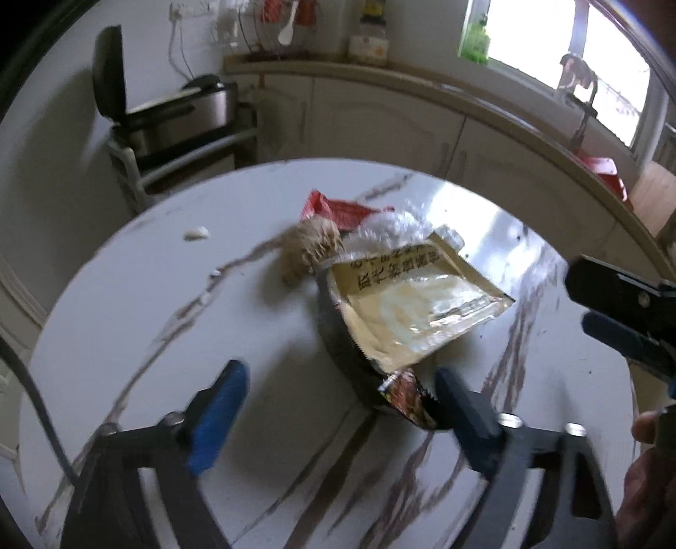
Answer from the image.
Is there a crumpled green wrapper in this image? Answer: no
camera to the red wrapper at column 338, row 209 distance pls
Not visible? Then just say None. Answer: 22.5 cm
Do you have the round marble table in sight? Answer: yes
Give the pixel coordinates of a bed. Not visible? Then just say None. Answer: None
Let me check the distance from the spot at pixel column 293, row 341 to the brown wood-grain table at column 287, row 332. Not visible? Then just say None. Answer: None
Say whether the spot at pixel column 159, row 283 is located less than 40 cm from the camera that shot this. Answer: yes
